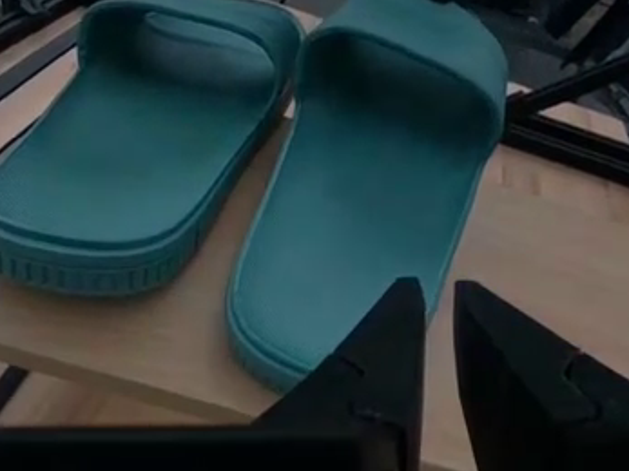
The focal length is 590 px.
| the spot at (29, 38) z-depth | 64.7 centimeters |
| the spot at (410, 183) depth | 28.0 centimeters |
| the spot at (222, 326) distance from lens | 24.2 centimeters |
